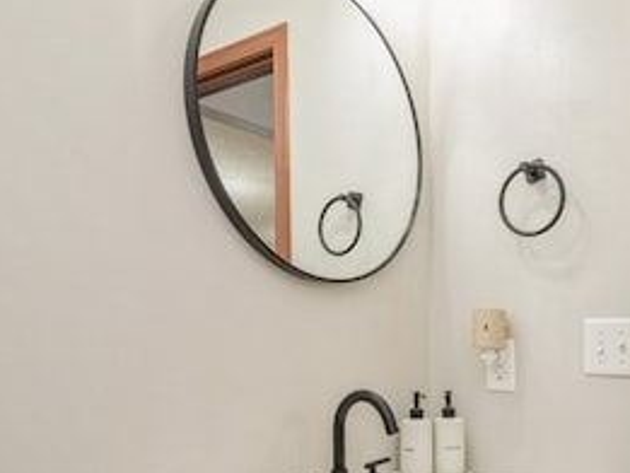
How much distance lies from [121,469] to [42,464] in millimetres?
118

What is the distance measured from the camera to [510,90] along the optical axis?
5.08ft

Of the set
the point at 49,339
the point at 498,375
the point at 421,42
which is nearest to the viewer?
the point at 49,339

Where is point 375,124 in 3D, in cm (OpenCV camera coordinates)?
(15, -26, 157)

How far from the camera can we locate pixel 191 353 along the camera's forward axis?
3.84 feet

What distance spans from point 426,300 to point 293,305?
1.43 feet

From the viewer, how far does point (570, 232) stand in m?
1.38

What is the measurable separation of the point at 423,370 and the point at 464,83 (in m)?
0.73

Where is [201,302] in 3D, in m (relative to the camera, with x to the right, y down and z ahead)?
(-0.19, 0.12, 1.20)

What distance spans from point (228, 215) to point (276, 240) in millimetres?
113

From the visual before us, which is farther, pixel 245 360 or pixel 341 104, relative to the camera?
pixel 341 104

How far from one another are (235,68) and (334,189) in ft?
1.02

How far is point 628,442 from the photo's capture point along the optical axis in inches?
47.7

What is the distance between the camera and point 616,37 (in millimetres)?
1375

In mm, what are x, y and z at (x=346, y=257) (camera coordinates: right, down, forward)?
(78, 49, 1446)

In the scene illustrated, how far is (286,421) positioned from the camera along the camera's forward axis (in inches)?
50.8

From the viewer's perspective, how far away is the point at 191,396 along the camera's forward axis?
1.16 meters

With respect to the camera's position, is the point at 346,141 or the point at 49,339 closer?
the point at 49,339

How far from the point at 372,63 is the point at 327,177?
0.33 m

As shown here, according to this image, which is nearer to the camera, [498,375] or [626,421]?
[626,421]

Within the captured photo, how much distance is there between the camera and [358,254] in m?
1.47

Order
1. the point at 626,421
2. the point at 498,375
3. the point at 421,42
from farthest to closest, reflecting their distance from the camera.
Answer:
1. the point at 421,42
2. the point at 498,375
3. the point at 626,421

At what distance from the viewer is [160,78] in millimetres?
1203
